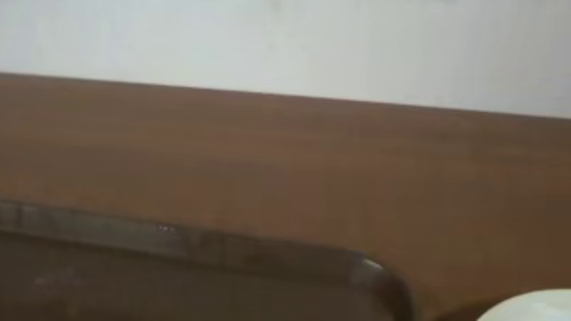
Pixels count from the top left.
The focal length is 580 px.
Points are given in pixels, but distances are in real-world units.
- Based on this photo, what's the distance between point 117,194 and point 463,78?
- About 14.6 in, straight-line.
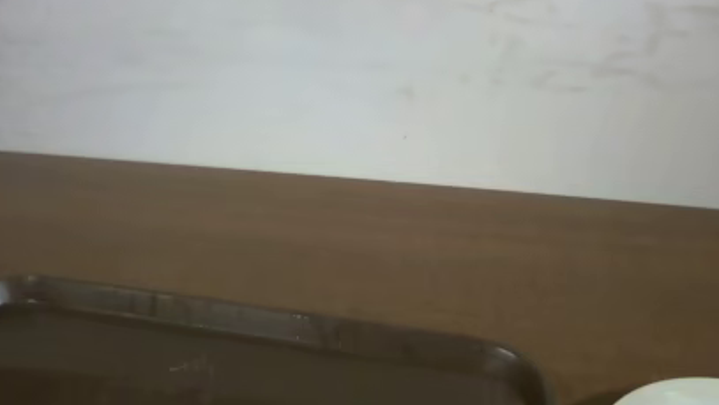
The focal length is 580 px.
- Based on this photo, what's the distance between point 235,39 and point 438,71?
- About 8.3 in, straight-line.
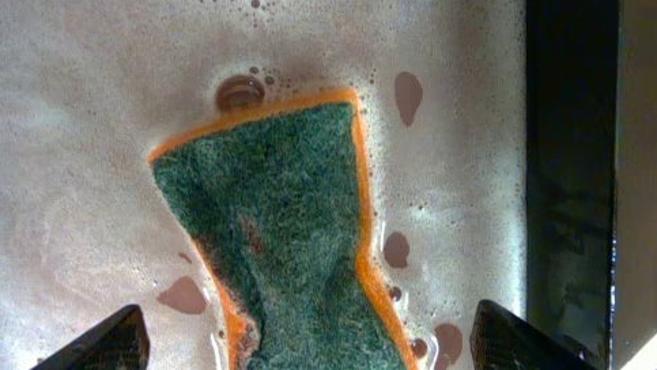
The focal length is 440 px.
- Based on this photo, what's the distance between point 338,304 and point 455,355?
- About 1.7 in, straight-line.
